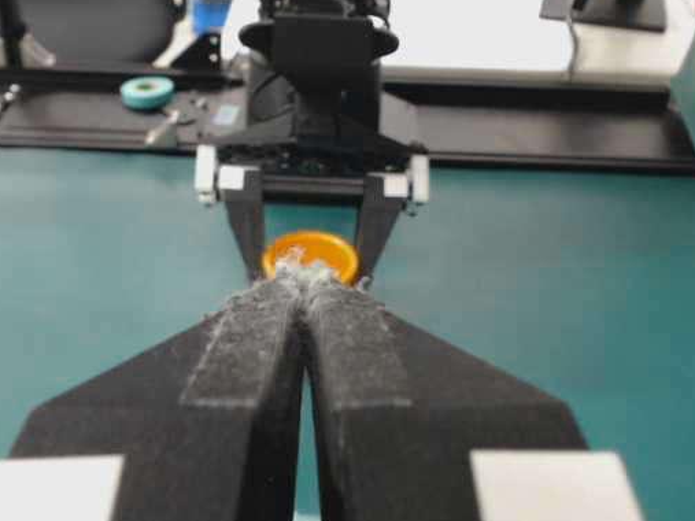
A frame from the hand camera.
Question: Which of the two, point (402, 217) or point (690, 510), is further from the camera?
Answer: point (402, 217)

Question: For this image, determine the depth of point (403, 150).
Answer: roughly 47.4 cm

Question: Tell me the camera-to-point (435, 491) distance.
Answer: roughly 8.0 cm

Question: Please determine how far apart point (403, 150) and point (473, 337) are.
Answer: roughly 15.2 cm

